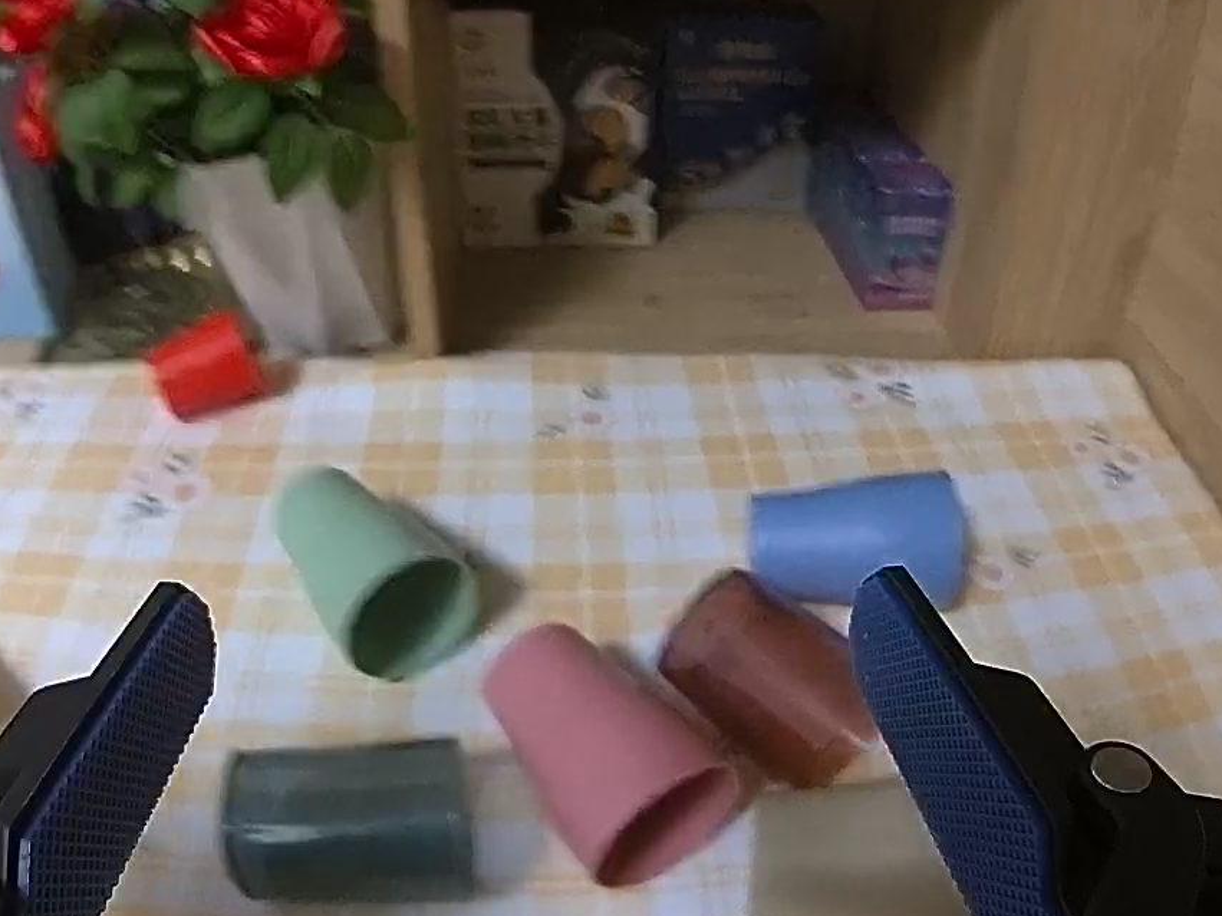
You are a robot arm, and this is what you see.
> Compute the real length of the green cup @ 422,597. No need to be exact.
12 centimetres.
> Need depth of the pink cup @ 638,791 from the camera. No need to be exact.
28 centimetres.
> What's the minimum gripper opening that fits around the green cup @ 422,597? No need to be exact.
7 centimetres.
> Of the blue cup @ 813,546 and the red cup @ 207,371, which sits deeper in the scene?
The red cup.
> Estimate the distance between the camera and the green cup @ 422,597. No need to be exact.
43 centimetres.
